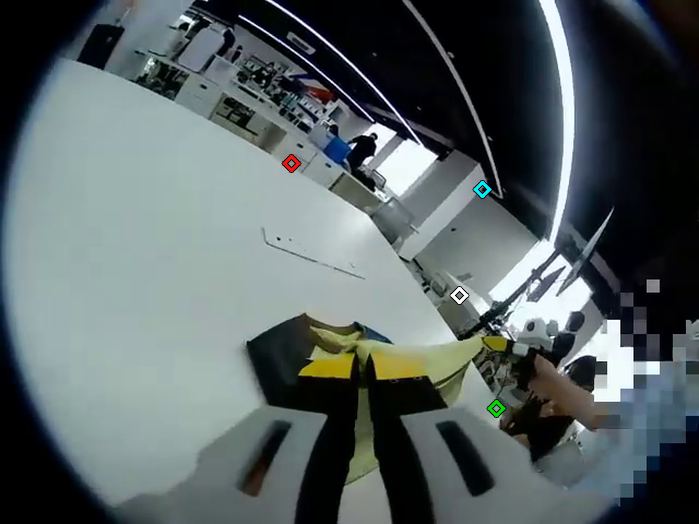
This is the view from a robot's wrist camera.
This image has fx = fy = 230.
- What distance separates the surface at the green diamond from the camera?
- 0.55 metres
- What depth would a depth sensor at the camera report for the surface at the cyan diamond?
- 4.86 metres
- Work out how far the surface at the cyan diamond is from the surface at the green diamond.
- 5.43 metres
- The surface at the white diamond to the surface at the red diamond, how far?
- 2.17 metres
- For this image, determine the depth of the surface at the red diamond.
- 2.13 metres
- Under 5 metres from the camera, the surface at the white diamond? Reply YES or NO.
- YES
